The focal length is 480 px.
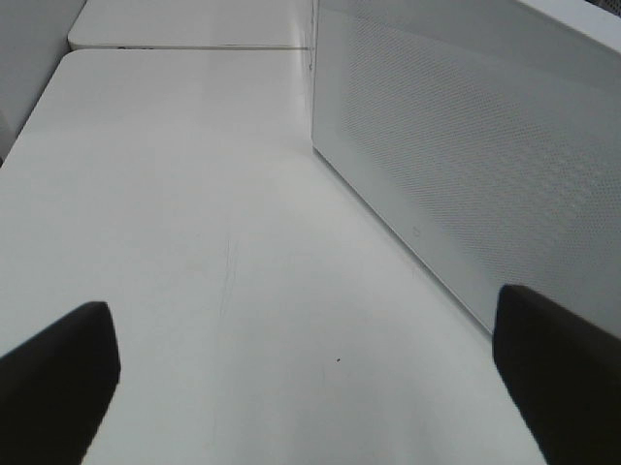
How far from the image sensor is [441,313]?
410 mm

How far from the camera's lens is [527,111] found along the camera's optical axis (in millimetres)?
285

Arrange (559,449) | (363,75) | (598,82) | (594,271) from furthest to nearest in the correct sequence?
1. (363,75)
2. (594,271)
3. (598,82)
4. (559,449)

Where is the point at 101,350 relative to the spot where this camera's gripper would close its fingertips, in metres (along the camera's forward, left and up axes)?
(-0.009, 0.048, 0.000)

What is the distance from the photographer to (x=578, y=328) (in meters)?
0.095

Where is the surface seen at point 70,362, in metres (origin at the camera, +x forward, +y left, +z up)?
(0.099, 0.049, -0.031)

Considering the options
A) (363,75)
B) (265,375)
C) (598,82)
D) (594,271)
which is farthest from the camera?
(363,75)

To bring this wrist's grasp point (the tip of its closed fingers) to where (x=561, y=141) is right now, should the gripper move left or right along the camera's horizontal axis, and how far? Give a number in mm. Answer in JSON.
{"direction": "right", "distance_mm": 142}

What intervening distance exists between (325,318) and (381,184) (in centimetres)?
13.7

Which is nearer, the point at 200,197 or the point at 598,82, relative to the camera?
the point at 598,82

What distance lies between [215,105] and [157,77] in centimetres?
10.6

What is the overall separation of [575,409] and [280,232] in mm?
387

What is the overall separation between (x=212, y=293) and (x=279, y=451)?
0.473ft

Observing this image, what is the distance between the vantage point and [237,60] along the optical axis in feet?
2.268

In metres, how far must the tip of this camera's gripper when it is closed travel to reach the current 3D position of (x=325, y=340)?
0.281

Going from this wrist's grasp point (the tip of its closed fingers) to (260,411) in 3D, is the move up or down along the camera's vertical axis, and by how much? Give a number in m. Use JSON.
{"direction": "down", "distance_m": 0.114}

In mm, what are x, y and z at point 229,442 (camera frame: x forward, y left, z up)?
(336, 55, -161)

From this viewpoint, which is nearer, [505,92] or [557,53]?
[557,53]

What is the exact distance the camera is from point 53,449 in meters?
0.093

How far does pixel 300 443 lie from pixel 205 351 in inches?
4.05

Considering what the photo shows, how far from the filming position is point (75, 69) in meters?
0.667

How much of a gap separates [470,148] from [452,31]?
3.12 inches

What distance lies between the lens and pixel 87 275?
0.432m

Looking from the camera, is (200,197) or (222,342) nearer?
(222,342)

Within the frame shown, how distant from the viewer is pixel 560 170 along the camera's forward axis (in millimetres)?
280

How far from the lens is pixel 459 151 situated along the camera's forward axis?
0.346m

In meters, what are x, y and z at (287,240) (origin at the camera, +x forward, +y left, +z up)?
(0.463, 0.020, -0.028)
